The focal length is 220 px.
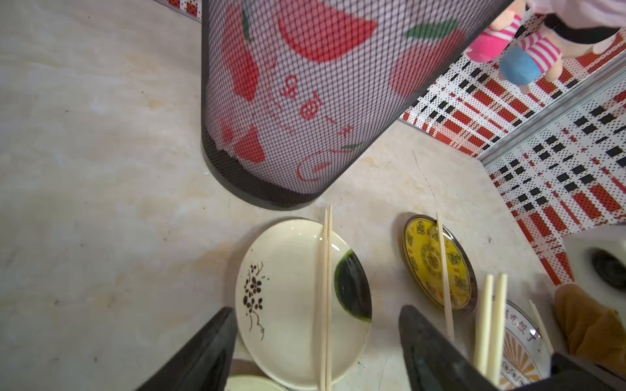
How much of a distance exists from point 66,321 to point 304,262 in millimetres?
190

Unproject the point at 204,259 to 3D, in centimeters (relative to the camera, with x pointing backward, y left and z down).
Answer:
(-21.2, 10.8, 6.0)

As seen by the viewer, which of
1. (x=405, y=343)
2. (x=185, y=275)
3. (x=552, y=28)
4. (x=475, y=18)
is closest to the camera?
(x=405, y=343)

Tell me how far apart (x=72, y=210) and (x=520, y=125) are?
1.002 meters

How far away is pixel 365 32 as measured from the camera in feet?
0.402

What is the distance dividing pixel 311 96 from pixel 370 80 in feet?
0.135

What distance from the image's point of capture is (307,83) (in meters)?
0.149

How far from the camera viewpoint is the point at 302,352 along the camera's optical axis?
20.4 cm

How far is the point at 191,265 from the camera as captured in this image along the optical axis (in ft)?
0.672

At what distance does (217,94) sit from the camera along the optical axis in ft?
0.632

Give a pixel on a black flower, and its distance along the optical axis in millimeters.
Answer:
(256, 289), 213 millimeters

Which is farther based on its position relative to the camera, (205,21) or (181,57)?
(181,57)

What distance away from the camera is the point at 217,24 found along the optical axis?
153 mm

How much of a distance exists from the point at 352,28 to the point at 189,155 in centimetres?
22.5

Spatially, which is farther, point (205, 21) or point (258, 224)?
point (258, 224)

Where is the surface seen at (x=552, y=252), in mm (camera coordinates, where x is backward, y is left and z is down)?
(-597, -641, 152)

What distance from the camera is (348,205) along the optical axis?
1.118ft

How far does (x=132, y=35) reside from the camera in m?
0.321
